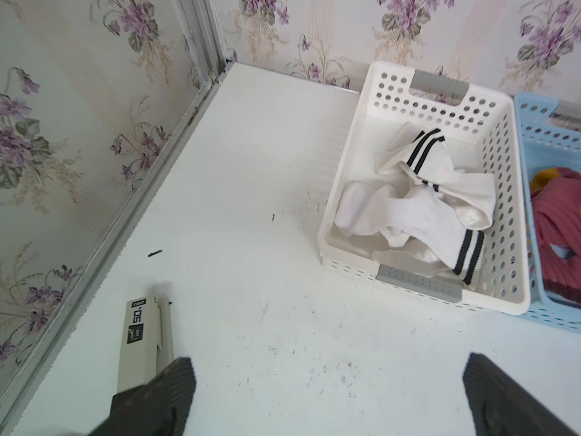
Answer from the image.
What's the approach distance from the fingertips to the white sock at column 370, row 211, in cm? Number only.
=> 25.2
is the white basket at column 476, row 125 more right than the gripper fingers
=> Yes
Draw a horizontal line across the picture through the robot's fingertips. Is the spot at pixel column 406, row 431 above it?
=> No
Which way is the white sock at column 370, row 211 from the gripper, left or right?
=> right
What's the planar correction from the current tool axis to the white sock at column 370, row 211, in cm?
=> right: 5.0, then down: 6.8
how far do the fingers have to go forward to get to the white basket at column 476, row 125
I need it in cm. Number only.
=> 38.1
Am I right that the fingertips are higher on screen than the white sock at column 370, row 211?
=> No
